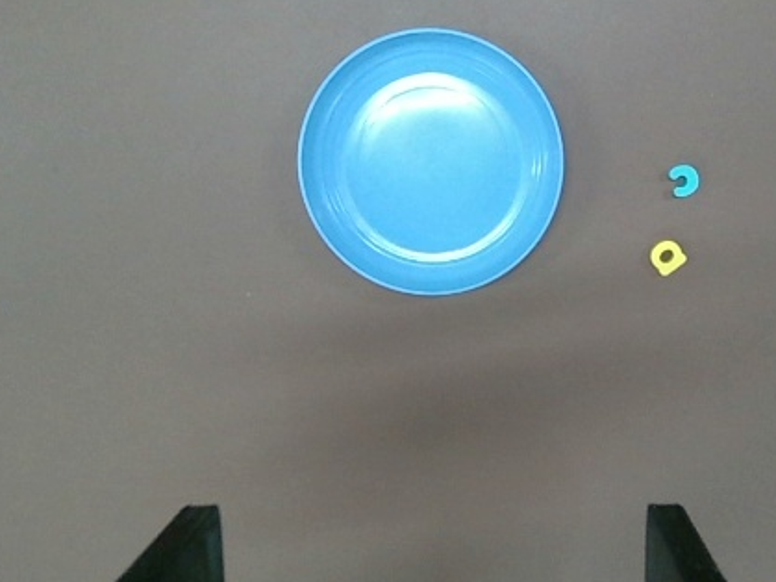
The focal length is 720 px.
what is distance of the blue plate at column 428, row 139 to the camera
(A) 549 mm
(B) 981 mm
A
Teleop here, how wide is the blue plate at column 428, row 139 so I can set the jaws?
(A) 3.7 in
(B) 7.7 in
B
